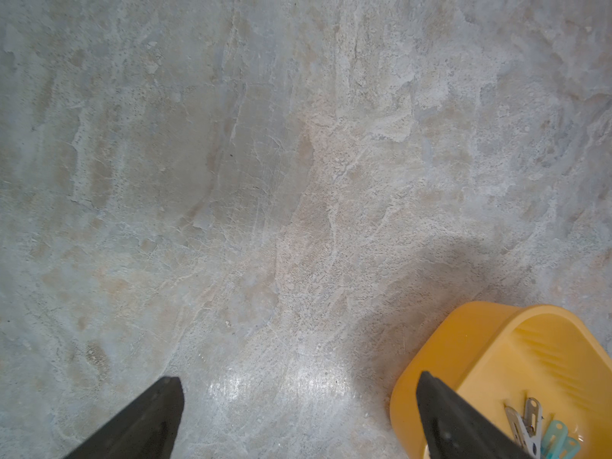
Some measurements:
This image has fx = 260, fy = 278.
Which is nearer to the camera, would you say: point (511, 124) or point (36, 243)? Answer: Point (36, 243).
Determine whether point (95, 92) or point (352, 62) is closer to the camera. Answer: Point (95, 92).
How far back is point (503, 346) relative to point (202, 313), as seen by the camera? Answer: 50 mm.
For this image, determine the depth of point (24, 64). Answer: 174 mm.
